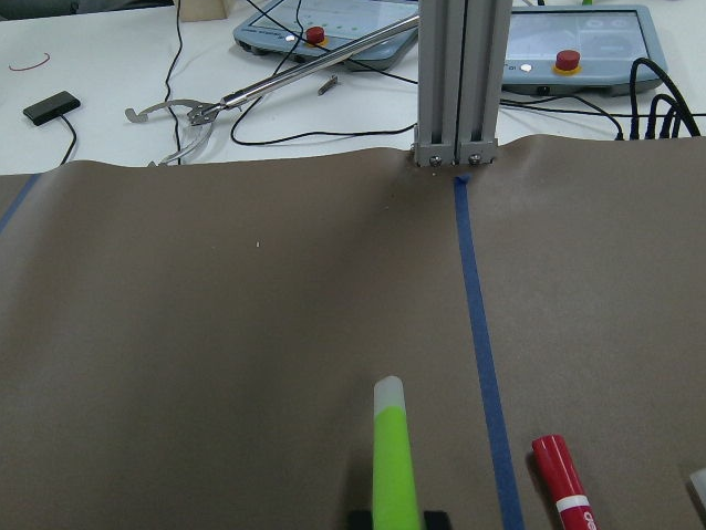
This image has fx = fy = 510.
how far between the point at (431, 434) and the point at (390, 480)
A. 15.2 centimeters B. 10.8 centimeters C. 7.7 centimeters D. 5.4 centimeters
B

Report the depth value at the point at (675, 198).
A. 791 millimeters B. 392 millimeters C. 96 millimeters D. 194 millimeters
B

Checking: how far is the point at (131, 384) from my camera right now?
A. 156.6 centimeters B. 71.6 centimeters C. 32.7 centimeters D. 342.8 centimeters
C

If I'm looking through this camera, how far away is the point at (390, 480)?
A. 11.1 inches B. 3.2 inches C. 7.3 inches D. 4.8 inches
C

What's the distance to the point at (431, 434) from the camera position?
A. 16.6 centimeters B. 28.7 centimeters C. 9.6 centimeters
B

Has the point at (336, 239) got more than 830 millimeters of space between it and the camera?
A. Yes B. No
B

